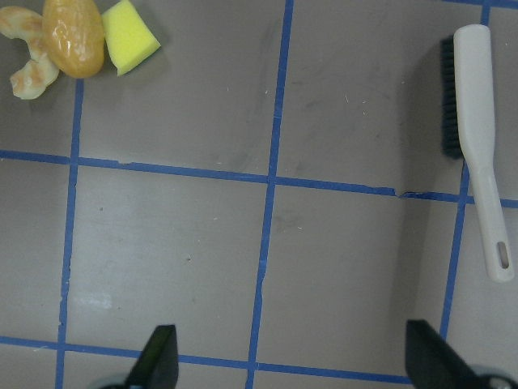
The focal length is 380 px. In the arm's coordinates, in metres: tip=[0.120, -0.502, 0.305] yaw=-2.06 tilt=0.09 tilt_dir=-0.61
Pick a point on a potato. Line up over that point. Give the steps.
Potato: at (73, 22)
Where the gripper would land: (270, 239)
Offset right in the picture ≈ -0.207 m
Offset up in the picture ≈ 0.247 m
Picture right, in the arm's axes = (cos(yaw), sin(yaw)) = (cos(-2.06), sin(-2.06)) = (-0.470, -0.883)
Picture up, in the arm's axes = (-sin(yaw), cos(yaw)) = (0.883, -0.470)
Move = offset right * picture right + offset up * picture up = -0.207 * (-0.470, -0.883) + 0.247 * (0.883, -0.470) = (0.315, 0.067) m
Target = tip + move = (0.120, -0.502) + (0.315, 0.067) = (0.435, -0.435) m
Distance to move = sqrt(0.315^2 + 0.067^2) = 0.322 m
Lined up already (within 0.02 m)? 0.322 >= 0.02, so no
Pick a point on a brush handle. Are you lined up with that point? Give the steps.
Brush handle: at (472, 40)
Where the gripper would land: (270, 239)
Offset right in the picture ≈ 0.219 m
Offset up in the picture ≈ 0.218 m
Picture right, in the arm's axes = (cos(yaw), sin(yaw)) = (cos(-2.06), sin(-2.06)) = (-0.470, -0.883)
Picture up, in the arm's axes = (-sin(yaw), cos(yaw)) = (0.883, -0.470)
Move = offset right * picture right + offset up * picture up = 0.219 * (-0.470, -0.883) + 0.218 * (0.883, -0.470) = (0.090, -0.296) m
Target = tip + move = (0.120, -0.502) + (0.090, -0.296) = (0.210, -0.798) m
Distance to move = sqrt(0.090^2 + (-0.296)^2) = 0.309 m
Lined up (within 0.02 m)? 0.309 >= 0.02, so no
